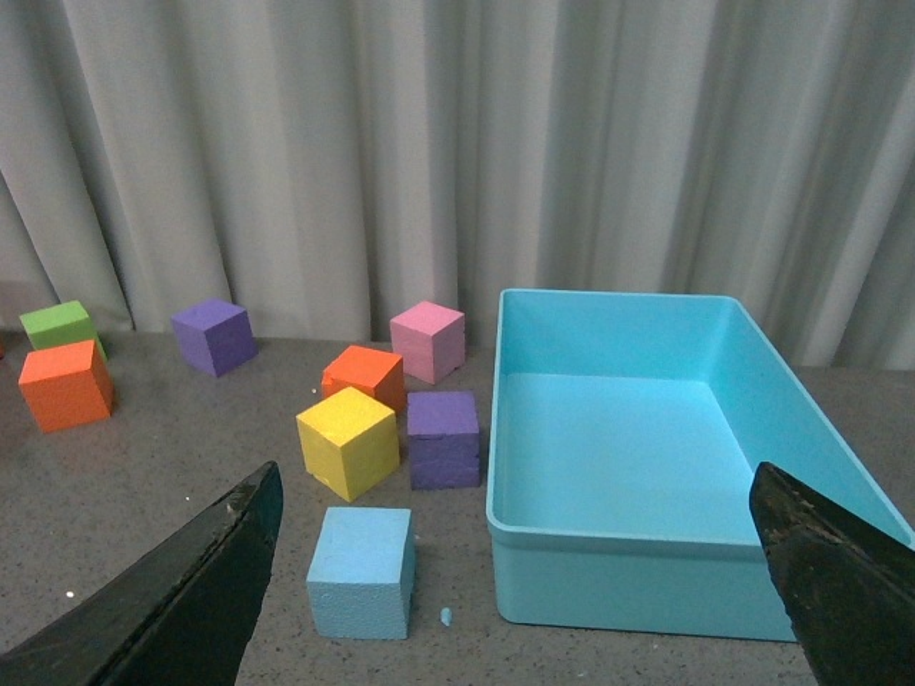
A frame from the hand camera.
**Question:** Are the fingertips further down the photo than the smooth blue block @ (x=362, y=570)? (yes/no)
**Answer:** No.

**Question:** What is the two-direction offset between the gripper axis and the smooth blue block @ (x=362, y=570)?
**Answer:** Correction is 6.8 cm left and 22.5 cm down.

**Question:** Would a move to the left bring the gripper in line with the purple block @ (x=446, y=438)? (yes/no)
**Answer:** yes

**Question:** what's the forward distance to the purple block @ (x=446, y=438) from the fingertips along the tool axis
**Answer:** 28.7 cm in the pointing direction.

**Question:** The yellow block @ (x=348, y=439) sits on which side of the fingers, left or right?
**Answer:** From what I can see, left.

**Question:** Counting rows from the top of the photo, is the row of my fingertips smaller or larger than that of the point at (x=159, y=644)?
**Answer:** The row number is smaller for the fingertips.

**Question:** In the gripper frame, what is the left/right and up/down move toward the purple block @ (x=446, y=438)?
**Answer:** It's 1.8 cm left and 22.2 cm down in the gripper's frame.

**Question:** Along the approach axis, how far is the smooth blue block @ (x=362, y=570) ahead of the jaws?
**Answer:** Something like 16.0 cm.

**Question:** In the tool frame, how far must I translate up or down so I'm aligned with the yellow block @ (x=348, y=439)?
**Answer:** The TCP, moving up or down in gripper coordinates to center on the yellow block @ (x=348, y=439), needs to go 21.5 cm down.

